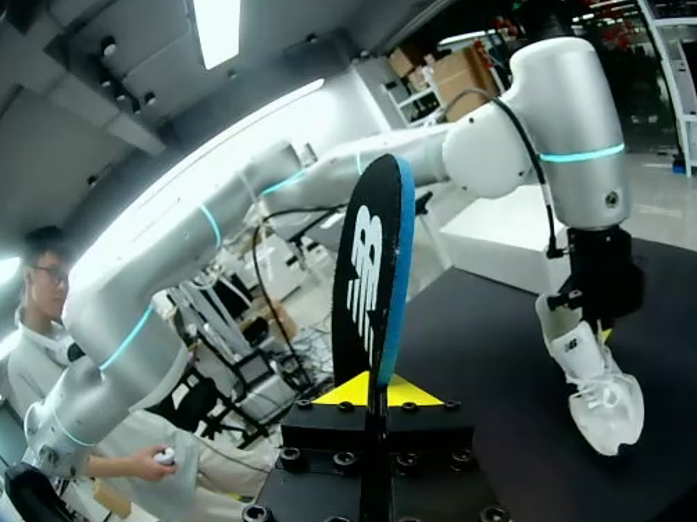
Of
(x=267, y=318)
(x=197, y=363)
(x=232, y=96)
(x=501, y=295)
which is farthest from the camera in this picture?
(x=232, y=96)

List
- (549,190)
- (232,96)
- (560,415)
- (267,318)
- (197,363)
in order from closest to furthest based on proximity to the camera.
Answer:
(549,190), (560,415), (197,363), (267,318), (232,96)

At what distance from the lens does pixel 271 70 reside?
410.4 centimetres

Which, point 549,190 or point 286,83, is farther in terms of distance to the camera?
point 286,83

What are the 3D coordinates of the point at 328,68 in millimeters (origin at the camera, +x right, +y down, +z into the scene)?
(-438, -3349, 4350)

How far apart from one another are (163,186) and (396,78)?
447.8cm

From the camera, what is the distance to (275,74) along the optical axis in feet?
13.615

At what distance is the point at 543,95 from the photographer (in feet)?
0.617

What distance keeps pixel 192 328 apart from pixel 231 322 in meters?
0.362

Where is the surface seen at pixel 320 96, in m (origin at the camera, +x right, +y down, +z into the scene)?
(-0.547, -2.799, 4.460)

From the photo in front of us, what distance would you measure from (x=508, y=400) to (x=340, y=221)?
198.2 centimetres

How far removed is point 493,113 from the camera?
0.244 m

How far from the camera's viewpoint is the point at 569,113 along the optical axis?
0.177 m

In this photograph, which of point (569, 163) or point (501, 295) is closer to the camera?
point (569, 163)

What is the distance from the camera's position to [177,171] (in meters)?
4.074

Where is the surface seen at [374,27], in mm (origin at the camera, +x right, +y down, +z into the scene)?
(297, -3890, 3741)

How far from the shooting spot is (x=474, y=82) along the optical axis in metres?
2.717

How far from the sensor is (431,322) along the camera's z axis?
75.2 cm

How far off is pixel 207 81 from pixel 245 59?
0.660 metres

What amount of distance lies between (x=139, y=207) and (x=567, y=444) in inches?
218.24

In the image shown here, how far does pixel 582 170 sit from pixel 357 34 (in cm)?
555.0

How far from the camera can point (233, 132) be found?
4176 mm

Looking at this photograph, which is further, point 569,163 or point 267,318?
point 267,318
